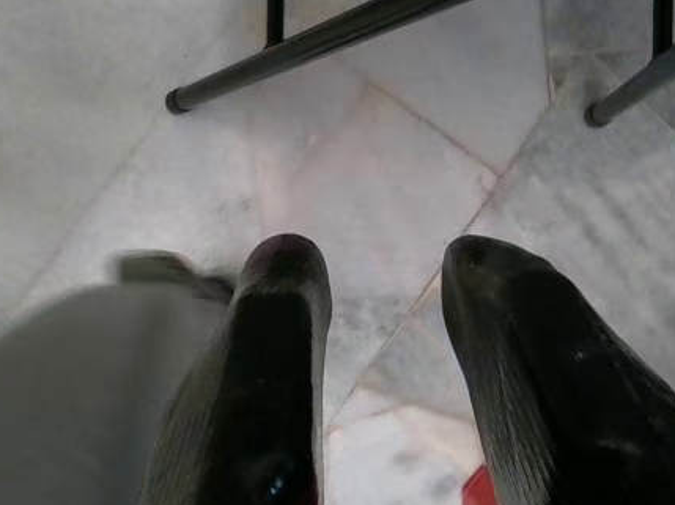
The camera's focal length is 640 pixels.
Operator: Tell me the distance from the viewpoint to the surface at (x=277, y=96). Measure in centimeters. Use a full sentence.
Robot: From the lens, the surface at (x=277, y=96) is about 63.8 cm away.
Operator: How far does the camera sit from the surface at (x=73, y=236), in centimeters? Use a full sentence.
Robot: The surface at (x=73, y=236) has a depth from the camera of 62.3 cm.
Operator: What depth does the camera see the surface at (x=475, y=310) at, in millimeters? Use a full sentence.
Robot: Looking through the camera, the surface at (x=475, y=310) is about 84 mm away.
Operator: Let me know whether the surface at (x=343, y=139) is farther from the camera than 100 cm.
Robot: Nope
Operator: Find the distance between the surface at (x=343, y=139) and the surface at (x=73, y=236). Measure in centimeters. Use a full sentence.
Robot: Between the surface at (x=343, y=139) and the surface at (x=73, y=236), the distance is 28.9 cm.
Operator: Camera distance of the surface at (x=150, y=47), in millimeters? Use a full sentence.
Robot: The surface at (x=150, y=47) sits 620 mm from the camera.
